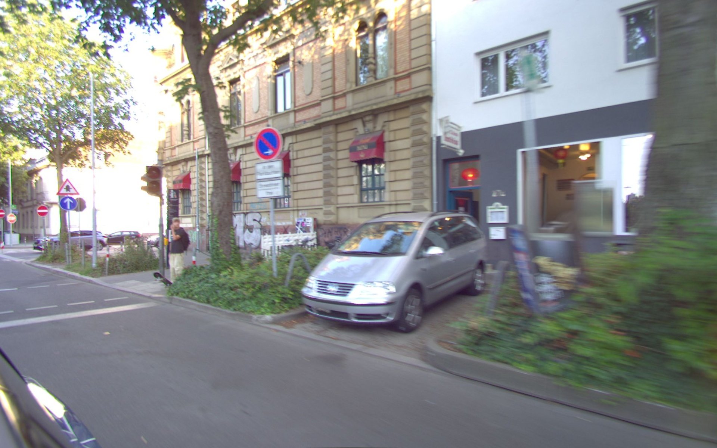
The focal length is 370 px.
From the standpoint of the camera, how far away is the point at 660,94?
133 inches

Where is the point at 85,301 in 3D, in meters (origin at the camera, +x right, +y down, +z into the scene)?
(-5.95, 1.71, 8.30)

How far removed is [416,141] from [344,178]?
3.15 meters

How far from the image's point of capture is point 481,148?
10306 millimetres

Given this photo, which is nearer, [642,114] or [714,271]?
[714,271]

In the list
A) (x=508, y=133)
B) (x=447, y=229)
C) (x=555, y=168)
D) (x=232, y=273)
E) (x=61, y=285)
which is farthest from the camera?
(x=555, y=168)

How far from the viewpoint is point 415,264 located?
212 inches

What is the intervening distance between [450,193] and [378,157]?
3136mm

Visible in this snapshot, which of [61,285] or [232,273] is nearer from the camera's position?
[232,273]

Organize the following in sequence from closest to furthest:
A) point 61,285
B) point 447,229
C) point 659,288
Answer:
point 659,288 < point 447,229 < point 61,285

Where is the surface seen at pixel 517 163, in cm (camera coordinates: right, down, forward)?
(429, -151, 973)

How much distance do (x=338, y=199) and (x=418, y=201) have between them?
343cm

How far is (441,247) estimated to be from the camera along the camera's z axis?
5692 millimetres

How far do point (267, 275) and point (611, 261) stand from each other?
5424mm

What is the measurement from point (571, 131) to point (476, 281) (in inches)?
168

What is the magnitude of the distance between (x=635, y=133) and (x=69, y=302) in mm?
12899

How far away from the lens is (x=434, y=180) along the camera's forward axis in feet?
36.3

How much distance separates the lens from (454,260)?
6.36m

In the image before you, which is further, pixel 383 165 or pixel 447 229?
pixel 383 165

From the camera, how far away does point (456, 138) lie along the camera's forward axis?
10.5 m

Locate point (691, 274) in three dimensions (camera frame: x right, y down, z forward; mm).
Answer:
(2791, 415, 3069)

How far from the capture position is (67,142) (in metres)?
20.8

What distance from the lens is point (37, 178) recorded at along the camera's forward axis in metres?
44.5
